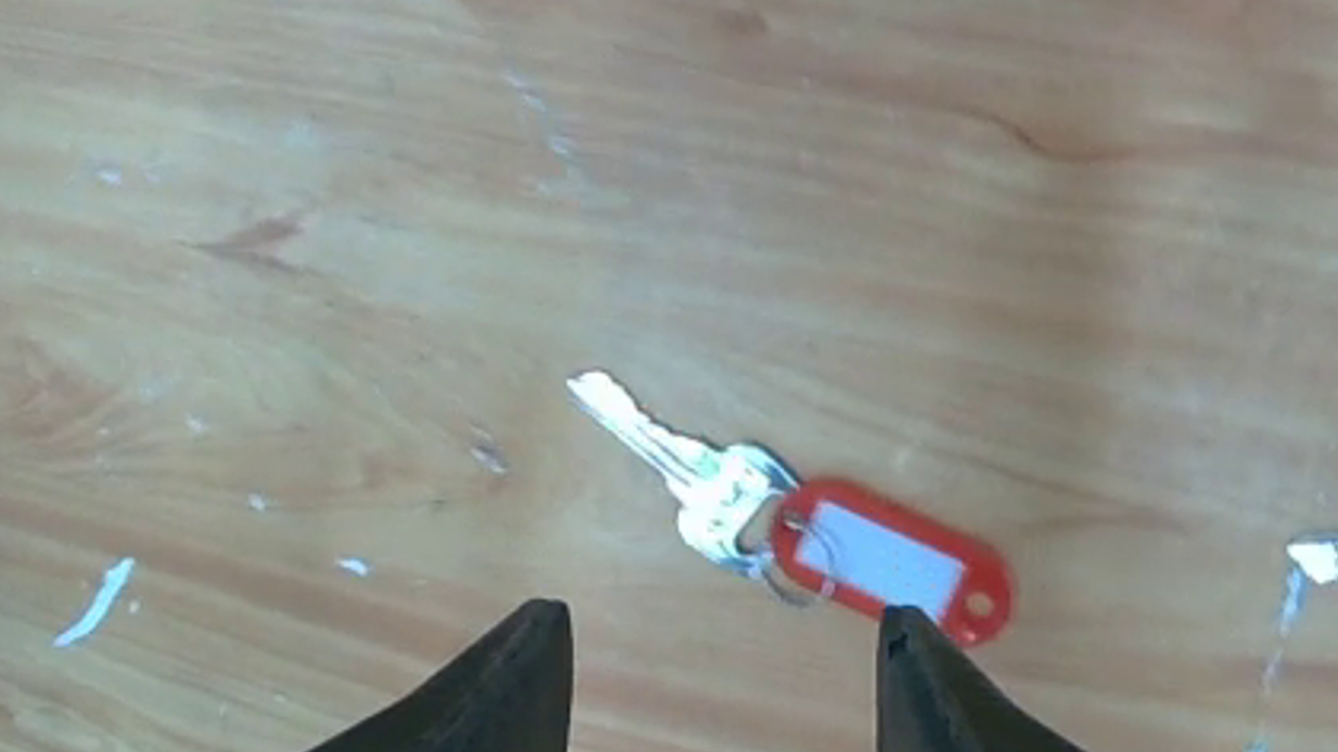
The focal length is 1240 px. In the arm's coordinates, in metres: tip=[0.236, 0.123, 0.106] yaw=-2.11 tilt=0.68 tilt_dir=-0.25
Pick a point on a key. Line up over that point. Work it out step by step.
Key: pixel (724, 501)
Going straight down, the gripper lands at: (850, 468)
Error right in the image ≈ -0.025 m
Error up in the image ≈ -0.008 m
Image right, in the arm's axes = (cos(yaw), sin(yaw)) = (cos(-2.11), sin(-2.11)) = (-0.513, -0.858)
Image up, in the arm's axes = (-sin(yaw), cos(yaw)) = (0.858, -0.513)
Move = error right × image right + error up × image up = -0.025 × (-0.513, -0.858) + (-0.008) × (0.858, -0.513) = (0.006, 0.026) m
New position = tip + move = (0.236, 0.123) + (0.006, 0.026) = (0.242, 0.149) m
Distance to move = √(0.006² + 0.026²) = 0.027 m
Lined up before moving (within 0.02 m)? 0.027 ≥ 0.02, so no
